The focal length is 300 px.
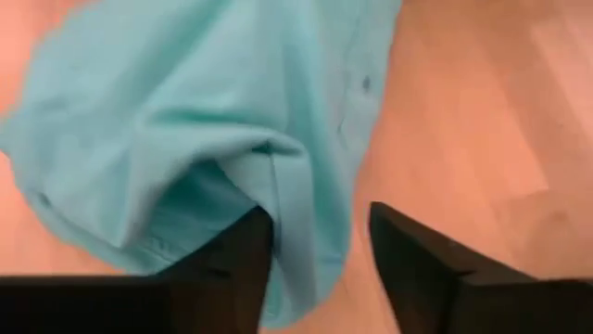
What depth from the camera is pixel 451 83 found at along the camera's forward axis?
9.34 inches

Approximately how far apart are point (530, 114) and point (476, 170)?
6.9 cm

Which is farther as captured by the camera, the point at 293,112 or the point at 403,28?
the point at 403,28

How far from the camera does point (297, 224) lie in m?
0.101

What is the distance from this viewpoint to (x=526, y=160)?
0.714 ft

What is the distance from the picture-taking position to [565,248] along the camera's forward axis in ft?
0.652

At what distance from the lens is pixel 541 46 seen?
9.82 inches

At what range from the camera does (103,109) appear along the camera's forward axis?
129 mm

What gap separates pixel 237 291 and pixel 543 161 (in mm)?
253

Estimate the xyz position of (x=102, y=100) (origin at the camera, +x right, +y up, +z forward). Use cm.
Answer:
(-8.5, 2.9, 13.0)

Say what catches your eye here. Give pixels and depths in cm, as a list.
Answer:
- garment [296,213]: 10.1 cm

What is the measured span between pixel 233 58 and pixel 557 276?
240 millimetres

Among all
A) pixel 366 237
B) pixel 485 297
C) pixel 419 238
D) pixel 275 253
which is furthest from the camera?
pixel 366 237

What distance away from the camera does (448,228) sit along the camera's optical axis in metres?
0.201

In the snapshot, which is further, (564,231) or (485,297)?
(564,231)

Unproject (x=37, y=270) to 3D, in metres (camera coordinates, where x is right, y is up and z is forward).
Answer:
(-0.164, -0.066, 0.189)

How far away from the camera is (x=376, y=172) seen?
8.34 inches

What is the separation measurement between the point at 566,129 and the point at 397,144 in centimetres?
13.3
